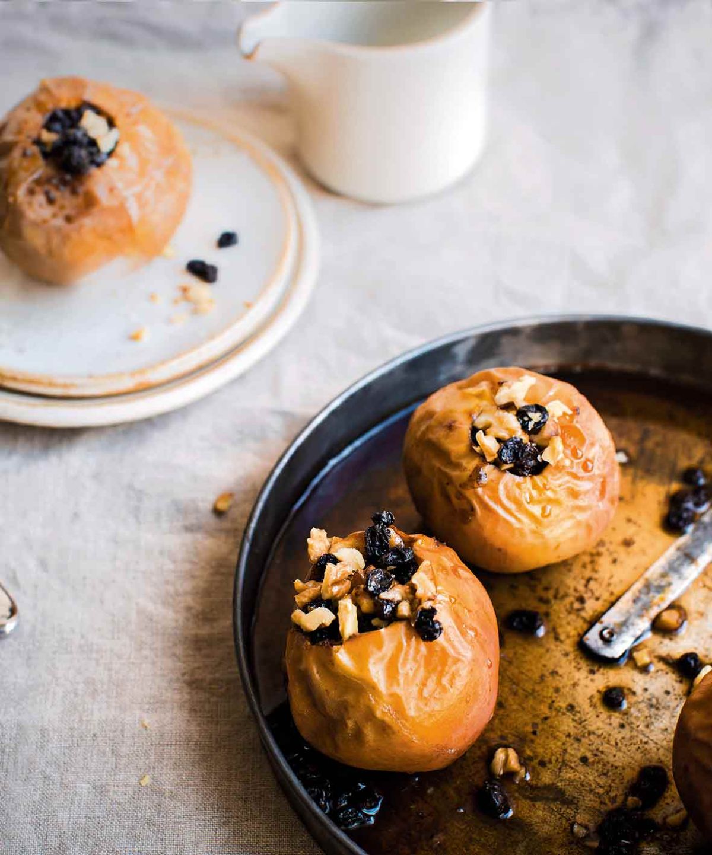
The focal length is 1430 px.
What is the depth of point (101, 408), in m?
0.591
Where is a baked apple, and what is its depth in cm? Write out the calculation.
Location: (391, 650)
Edges: (373, 516), (409, 770)
Size in pixels = √((409 − 373)² + (770 − 516)²) = 257 px
Real size ≈ 8.3 cm
Distance = focal length × real size ÷ size in pixels = 1430 × 8.3 ÷ 257 = 46.2 cm
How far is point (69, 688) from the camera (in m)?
0.527
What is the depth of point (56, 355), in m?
0.610
